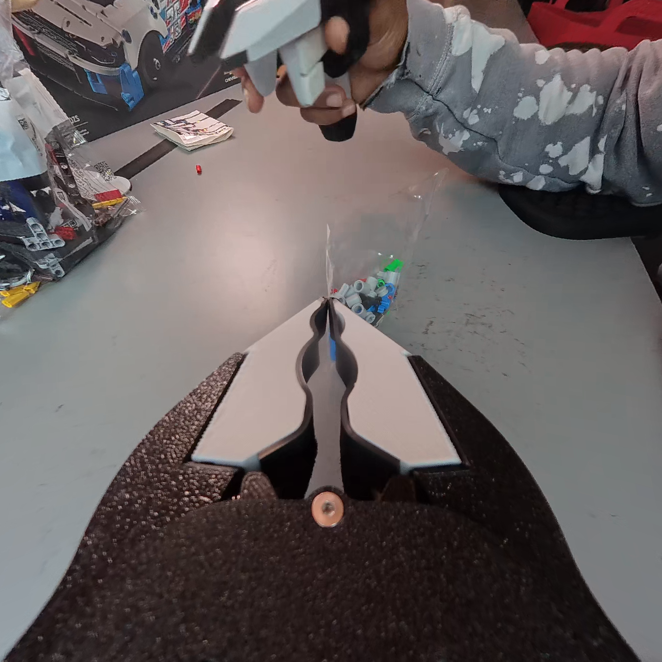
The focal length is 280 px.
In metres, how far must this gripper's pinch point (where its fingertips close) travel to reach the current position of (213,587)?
0.124

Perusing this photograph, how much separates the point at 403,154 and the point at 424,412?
434 millimetres

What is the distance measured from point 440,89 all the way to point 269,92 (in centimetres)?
15.9

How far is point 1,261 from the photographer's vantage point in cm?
21.3

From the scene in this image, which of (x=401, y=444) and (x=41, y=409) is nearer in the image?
(x=401, y=444)

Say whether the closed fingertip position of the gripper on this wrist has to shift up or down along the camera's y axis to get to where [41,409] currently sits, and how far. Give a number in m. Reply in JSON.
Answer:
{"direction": "down", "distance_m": 0.066}

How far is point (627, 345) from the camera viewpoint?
0.219 meters

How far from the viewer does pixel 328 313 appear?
145 millimetres

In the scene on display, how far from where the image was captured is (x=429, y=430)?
0.233 feet

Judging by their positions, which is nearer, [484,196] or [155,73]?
[484,196]

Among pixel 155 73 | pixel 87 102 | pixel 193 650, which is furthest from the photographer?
pixel 155 73

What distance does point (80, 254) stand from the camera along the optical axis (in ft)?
0.841

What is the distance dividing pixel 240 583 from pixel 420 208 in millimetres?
355

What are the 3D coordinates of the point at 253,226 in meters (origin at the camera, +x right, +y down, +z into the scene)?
(-0.084, -0.114, 0.301)

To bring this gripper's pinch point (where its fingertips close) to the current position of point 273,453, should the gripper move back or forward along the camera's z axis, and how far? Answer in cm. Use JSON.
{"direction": "back", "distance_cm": 8.7}

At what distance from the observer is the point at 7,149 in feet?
0.608

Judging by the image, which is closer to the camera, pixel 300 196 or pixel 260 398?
pixel 260 398

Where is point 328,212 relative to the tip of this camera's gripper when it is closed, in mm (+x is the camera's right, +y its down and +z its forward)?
(-3, -121, 165)

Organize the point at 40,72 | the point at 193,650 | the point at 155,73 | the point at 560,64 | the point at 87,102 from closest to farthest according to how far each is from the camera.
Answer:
the point at 193,650 → the point at 560,64 → the point at 40,72 → the point at 87,102 → the point at 155,73

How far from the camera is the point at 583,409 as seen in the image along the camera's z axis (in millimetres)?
189

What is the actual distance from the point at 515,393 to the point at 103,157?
0.559 meters

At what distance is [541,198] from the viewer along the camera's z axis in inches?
12.02

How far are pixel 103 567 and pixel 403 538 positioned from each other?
5.2 cm

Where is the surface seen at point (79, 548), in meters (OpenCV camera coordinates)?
(-0.123, 0.107, 0.136)

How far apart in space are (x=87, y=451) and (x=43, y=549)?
0.155 ft

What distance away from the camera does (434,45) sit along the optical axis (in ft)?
0.782

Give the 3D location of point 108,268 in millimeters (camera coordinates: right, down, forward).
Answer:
(-208, -59, 260)
